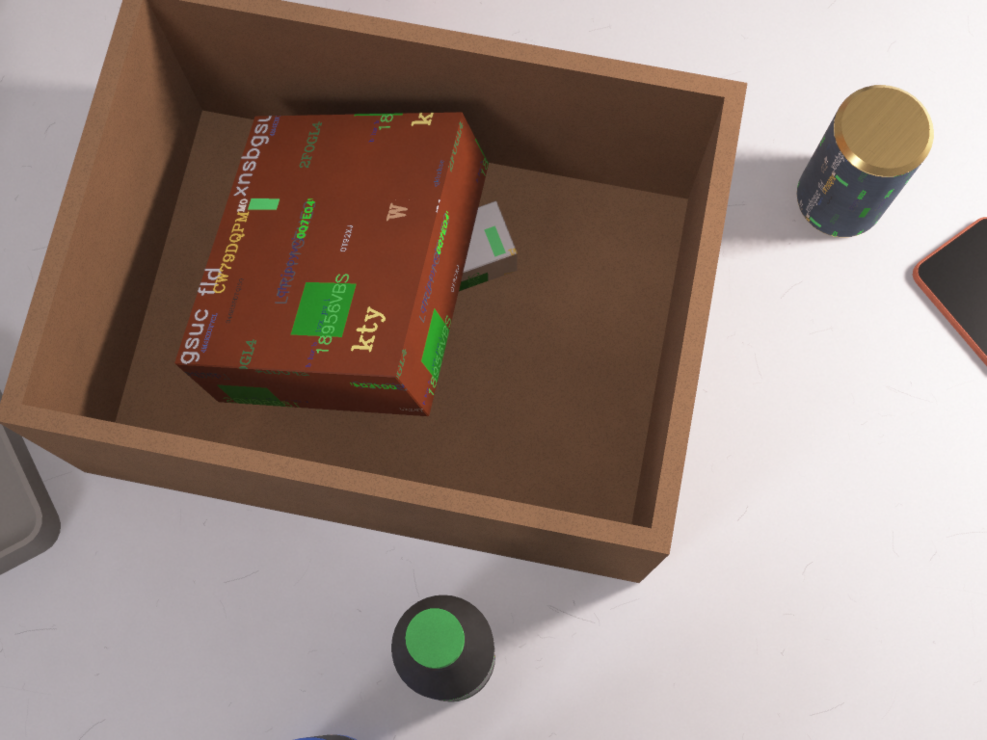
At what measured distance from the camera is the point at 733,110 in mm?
814

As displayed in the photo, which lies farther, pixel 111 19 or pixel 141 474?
pixel 111 19

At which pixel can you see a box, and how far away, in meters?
[337, 263], 0.844 meters

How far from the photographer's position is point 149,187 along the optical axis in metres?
0.916

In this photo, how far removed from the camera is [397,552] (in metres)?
0.915

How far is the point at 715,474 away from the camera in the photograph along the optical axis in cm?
92.8

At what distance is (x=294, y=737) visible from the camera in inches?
34.81

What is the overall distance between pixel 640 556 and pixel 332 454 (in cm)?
25.9

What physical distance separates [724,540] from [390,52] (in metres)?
0.403

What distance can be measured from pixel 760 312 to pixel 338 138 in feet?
1.081

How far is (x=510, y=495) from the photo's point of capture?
3.025 feet

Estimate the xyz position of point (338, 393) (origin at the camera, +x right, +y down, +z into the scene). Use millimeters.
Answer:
(-99, 15, 836)

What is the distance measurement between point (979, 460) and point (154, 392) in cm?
59.1

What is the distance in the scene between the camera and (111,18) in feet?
3.356

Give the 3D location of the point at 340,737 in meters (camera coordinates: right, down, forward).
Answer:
(-0.098, 0.235, 0.838)

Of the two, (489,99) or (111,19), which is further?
(111,19)

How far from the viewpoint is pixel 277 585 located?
2.987 feet

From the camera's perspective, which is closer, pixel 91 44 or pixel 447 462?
pixel 447 462
